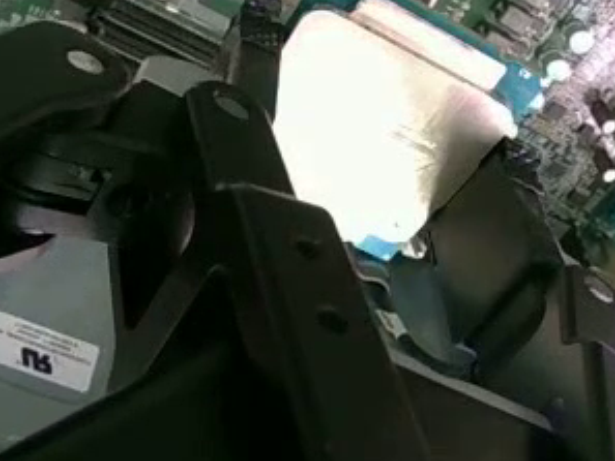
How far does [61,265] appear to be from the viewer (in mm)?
244

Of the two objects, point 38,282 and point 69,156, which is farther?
point 38,282

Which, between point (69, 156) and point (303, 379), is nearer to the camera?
point (303, 379)

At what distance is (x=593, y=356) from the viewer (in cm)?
9.9

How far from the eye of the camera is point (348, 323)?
0.079 m

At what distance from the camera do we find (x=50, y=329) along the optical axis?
227 mm

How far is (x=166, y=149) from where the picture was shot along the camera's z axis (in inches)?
4.15

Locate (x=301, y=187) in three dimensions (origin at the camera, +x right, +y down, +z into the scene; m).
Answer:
(-0.001, -0.008, 0.154)

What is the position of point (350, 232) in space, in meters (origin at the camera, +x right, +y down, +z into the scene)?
(0.009, 0.000, 0.163)

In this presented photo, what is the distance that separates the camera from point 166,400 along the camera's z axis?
2.84 inches

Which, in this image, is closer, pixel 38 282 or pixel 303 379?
pixel 303 379

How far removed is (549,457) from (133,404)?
0.147ft

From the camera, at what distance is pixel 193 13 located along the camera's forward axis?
0.273 meters

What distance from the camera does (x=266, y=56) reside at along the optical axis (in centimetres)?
12.7

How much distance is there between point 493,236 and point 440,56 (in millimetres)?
32

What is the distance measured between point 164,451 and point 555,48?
24.5cm
